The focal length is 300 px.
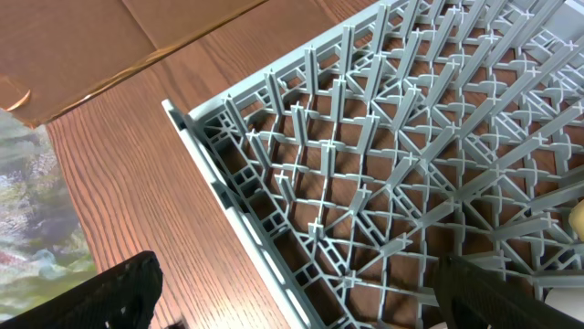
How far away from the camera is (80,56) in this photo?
0.405 meters

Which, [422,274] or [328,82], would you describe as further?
[328,82]

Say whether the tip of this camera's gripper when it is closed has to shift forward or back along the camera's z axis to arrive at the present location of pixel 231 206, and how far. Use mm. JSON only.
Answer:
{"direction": "forward", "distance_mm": 171}

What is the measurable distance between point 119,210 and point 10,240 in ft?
0.886

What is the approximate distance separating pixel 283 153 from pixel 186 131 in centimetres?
12.5

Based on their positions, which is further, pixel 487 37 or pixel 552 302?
pixel 487 37

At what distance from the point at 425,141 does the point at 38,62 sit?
507 millimetres

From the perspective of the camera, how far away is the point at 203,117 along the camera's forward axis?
1.279 feet

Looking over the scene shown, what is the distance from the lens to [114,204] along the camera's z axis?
38.6 centimetres

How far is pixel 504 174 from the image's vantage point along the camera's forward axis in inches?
13.26

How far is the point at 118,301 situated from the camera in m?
0.075

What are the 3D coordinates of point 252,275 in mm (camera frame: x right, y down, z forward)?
(-47, 124, 334)

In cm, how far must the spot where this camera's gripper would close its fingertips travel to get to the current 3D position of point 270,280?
15.4

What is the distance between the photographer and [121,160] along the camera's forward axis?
40.9 centimetres

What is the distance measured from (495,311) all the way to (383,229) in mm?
267

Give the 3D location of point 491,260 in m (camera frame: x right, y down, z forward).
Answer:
(0.201, 0.097, 0.299)

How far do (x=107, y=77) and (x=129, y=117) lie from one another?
0.260ft

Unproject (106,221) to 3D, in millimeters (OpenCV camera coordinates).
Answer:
(-242, 73, 379)

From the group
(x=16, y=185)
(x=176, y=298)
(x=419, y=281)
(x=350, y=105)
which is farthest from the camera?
(x=16, y=185)

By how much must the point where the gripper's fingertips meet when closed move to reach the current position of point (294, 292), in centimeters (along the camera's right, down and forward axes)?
(0.1, 8.6, 18.2)

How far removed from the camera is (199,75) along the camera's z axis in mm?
448

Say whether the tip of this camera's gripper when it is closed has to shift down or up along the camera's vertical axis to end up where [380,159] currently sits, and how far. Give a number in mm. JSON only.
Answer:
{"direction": "up", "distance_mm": 41}

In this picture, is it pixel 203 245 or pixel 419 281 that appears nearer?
pixel 419 281

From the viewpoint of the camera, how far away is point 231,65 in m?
0.449

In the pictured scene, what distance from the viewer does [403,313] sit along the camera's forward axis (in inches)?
11.84

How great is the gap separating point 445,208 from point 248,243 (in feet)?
0.684

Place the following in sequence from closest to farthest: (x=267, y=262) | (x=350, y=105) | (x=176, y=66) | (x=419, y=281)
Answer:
1. (x=267, y=262)
2. (x=419, y=281)
3. (x=350, y=105)
4. (x=176, y=66)
